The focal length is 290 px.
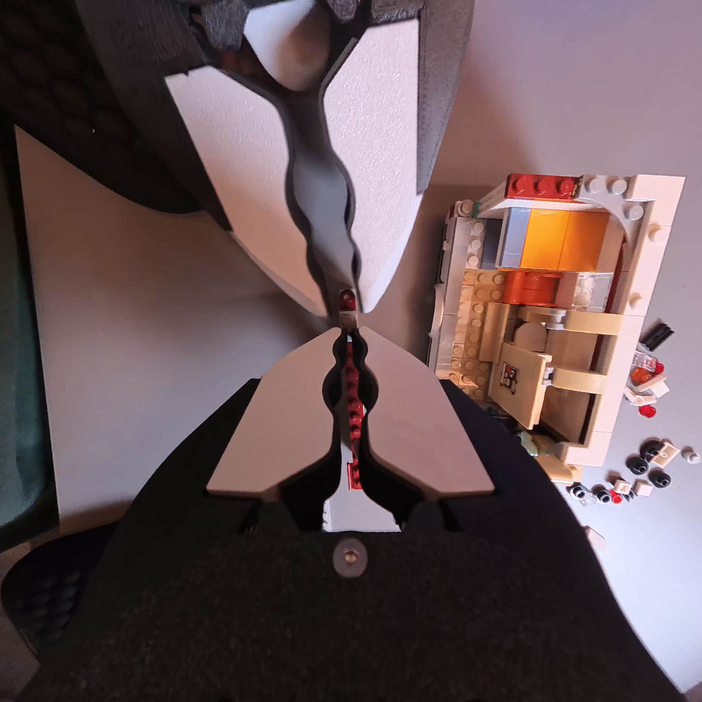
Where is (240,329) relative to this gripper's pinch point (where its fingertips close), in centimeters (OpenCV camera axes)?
(-7.0, -0.5, 4.4)

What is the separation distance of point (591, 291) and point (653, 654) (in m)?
0.309

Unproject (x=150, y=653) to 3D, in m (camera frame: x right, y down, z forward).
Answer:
(-0.027, 0.041, 0.040)

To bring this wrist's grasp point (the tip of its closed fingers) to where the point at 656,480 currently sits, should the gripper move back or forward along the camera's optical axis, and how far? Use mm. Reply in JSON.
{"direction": "forward", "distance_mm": 52}

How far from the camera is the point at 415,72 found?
0.079 metres

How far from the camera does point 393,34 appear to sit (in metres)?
0.074

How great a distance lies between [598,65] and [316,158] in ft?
0.501

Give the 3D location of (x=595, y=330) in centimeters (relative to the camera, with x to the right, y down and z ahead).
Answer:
(9.5, -0.8, 11.5)

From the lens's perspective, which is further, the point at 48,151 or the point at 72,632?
the point at 48,151

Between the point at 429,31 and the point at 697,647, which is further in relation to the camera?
the point at 697,647

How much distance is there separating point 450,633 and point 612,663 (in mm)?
21

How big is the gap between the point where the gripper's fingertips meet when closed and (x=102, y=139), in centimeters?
16.1

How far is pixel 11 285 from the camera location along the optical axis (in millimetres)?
175

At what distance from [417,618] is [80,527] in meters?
0.295

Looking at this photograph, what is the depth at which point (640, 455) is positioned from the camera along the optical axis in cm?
19.6

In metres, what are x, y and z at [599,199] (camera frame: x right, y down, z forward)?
(0.090, -0.055, 0.107)

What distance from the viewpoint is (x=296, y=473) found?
0.067m

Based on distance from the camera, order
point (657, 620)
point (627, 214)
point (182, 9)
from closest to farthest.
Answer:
point (182, 9) → point (627, 214) → point (657, 620)

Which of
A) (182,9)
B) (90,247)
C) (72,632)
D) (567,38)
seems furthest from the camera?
(90,247)

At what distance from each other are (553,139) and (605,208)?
0.082 m

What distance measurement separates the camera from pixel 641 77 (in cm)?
15.2

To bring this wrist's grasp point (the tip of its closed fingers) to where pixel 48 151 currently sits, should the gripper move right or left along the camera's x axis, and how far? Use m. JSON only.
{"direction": "left", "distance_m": 0.173}

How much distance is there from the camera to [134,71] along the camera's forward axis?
7.5 centimetres

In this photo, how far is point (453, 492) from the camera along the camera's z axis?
6.3 cm

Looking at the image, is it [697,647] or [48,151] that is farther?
[697,647]

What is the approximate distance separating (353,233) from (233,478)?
0.086 m

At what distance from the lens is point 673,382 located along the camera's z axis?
0.607 ft
